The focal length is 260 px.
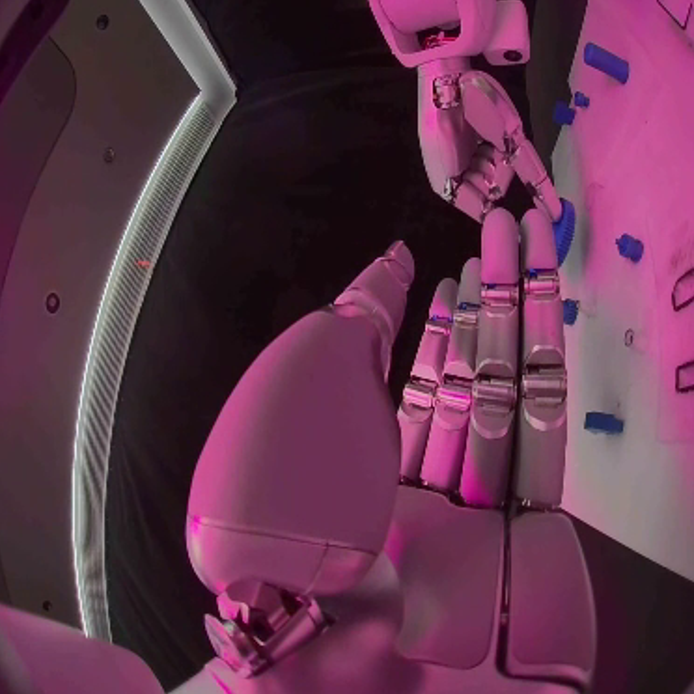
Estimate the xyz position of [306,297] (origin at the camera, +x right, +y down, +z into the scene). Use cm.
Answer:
(-12.5, -12.2, 77.5)

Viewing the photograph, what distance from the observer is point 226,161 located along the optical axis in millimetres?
941

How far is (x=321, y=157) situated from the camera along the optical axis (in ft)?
2.721

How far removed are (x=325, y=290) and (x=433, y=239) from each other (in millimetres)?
350

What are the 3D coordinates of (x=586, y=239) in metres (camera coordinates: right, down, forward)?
(0.232, -0.084, 0.167)

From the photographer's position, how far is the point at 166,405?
0.874 meters

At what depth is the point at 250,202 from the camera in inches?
34.46

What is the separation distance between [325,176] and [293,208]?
0.144 meters

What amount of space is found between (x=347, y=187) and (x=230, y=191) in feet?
1.656

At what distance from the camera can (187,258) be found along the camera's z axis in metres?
0.927

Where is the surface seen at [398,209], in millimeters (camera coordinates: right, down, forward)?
(158, -346, 741)

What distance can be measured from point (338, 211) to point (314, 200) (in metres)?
0.100

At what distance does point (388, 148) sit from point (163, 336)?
106.9cm

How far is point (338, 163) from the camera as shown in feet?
2.660

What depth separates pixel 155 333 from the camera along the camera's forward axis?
0.936 m

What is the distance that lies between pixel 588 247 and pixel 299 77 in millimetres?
1292

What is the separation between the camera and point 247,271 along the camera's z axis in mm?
840

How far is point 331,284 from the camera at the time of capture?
762 mm
